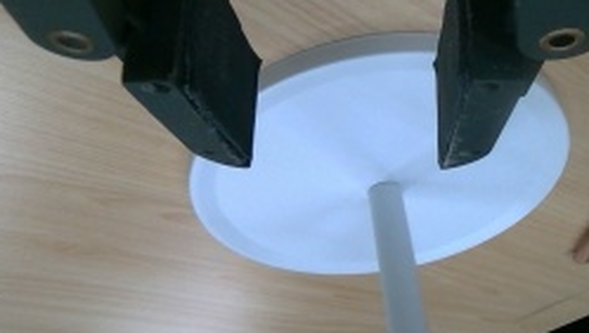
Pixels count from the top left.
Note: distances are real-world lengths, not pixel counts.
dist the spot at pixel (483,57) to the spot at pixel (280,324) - 17.2 in.
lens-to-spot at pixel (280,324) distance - 18.7 in.
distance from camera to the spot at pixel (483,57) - 2.7 in.
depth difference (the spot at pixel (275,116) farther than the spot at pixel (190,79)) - 6.1 in.
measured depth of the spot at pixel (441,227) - 12.8 in.
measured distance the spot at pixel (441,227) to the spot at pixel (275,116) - 5.9 in.
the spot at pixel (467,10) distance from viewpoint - 2.8 in.
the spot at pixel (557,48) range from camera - 2.6 in.
